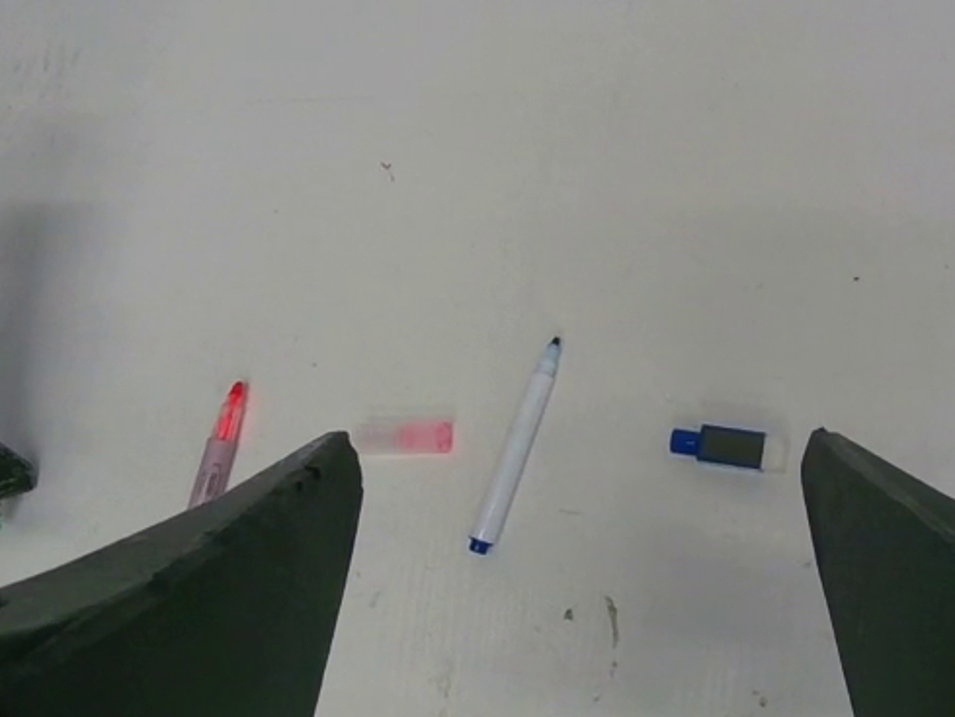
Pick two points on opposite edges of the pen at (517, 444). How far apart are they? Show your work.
Real size ≈ 8.7 cm
Edge pixels: (477, 554), (558, 338)
Apparent size = √((558 - 477)² + (554 - 338)²) = 231 px
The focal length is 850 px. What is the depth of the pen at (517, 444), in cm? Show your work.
Depth = focal length × real size / apparent size = 850 × 8.7 / 231 = 32.0 cm
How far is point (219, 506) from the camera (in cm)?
10.3
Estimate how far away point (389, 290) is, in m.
0.358
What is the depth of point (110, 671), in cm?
7.1
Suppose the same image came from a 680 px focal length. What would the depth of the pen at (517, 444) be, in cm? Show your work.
Depth = focal length × real size / apparent size = 680 × 8.7 / 231 = 25.6 cm
